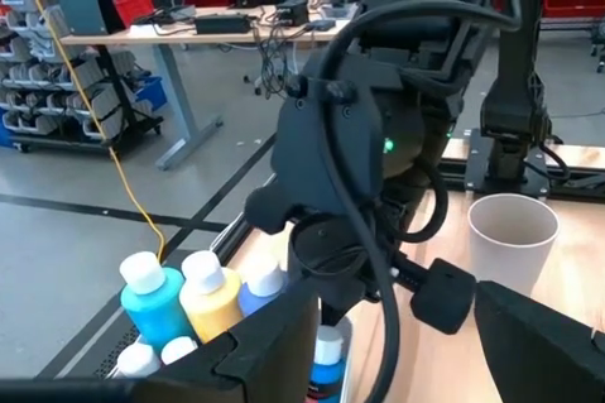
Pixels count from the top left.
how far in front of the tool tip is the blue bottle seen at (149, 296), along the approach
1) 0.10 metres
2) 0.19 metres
2
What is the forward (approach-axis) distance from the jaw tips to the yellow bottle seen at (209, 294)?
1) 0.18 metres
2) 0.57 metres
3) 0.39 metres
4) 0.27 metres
1
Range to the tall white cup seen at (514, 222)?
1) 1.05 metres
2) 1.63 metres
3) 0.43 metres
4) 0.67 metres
3
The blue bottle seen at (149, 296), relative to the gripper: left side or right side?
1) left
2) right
1
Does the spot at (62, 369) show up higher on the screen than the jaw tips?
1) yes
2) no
2
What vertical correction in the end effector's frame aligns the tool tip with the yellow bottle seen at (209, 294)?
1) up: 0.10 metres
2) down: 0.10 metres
2
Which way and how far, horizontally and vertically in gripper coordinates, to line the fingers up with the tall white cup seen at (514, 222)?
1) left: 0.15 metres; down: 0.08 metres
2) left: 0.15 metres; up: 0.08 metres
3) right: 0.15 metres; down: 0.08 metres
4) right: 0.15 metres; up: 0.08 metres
3
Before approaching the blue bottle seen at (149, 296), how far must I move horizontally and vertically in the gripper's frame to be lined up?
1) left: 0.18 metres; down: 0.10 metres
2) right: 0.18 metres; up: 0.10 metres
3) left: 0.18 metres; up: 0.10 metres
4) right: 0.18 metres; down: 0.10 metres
1
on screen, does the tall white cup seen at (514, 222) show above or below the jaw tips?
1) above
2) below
1
